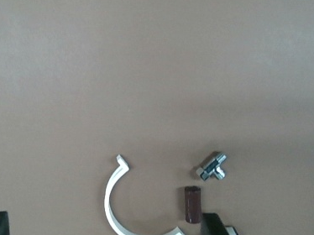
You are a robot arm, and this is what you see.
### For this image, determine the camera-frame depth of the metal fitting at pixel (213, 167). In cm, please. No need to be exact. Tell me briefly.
I'd estimate 59 cm.

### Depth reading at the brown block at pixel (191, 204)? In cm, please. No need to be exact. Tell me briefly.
The brown block at pixel (191, 204) sits about 59 cm away.

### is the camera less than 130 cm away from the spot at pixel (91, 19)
Yes.

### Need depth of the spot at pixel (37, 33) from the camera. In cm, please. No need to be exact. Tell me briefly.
Somewhere near 55 cm.

